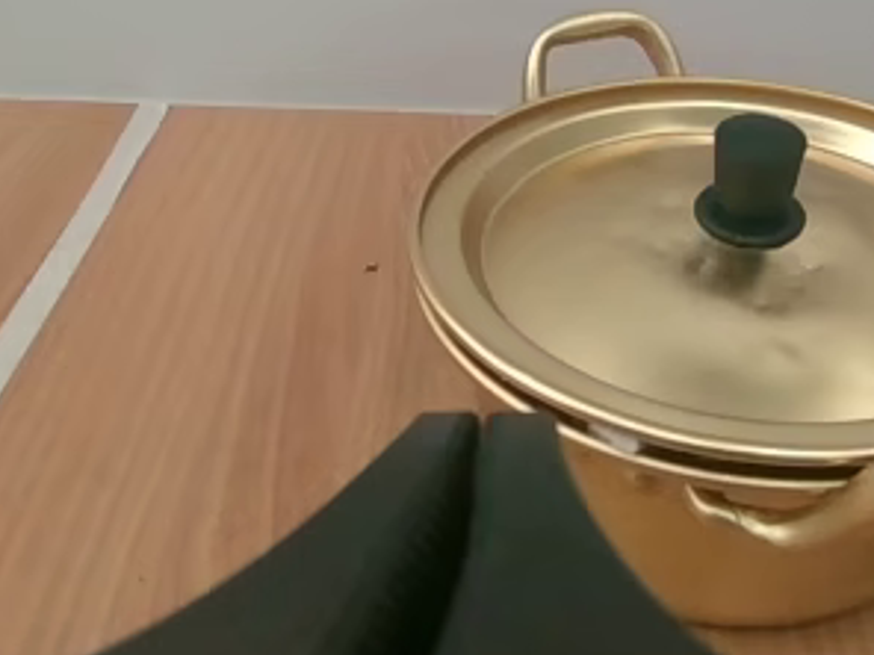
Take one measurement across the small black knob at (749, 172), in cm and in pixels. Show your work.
Physical size: about 3.3 cm
Opposite edges: (749, 113), (749, 246)
Size in the image = 246 - 113 = 133 px
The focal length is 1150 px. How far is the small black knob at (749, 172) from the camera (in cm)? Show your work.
Depth = focal length * physical size / size in the image = 1150 * 3.3 / 133 = 28.5 cm
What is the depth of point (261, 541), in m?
0.290
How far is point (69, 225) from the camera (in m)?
0.407
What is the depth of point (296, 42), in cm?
48.0
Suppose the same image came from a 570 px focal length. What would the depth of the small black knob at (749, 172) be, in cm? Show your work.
Depth = focal length * physical size / size in the image = 570 * 3.3 / 133 = 14.1 cm
